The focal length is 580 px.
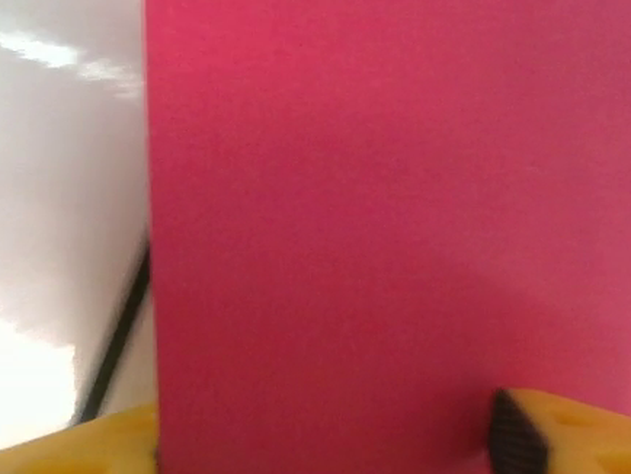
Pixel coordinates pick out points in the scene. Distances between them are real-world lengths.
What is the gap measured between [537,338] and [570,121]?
0.122ft

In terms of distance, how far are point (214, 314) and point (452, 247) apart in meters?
0.038

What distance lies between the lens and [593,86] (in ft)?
0.302

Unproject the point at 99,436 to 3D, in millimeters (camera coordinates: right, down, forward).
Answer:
(-28, 26, 77)

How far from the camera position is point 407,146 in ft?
0.277

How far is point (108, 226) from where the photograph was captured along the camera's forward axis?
0.094 m

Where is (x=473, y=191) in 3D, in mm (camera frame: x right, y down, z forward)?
(25, -7, 89)

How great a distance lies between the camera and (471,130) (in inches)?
3.42

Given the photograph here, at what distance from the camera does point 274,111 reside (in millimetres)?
77

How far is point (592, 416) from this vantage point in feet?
0.252

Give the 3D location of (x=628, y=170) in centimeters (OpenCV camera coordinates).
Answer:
(5.5, -1.2, 9.8)

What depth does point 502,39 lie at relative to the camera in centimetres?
8.5

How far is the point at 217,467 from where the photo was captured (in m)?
0.083

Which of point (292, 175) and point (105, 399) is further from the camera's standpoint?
point (105, 399)

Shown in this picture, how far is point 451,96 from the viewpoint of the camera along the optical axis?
0.278 feet

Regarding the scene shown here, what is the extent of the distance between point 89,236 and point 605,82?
0.089 m

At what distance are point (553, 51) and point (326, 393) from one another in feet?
0.210

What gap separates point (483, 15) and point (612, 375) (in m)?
0.069

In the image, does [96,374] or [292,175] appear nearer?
[292,175]
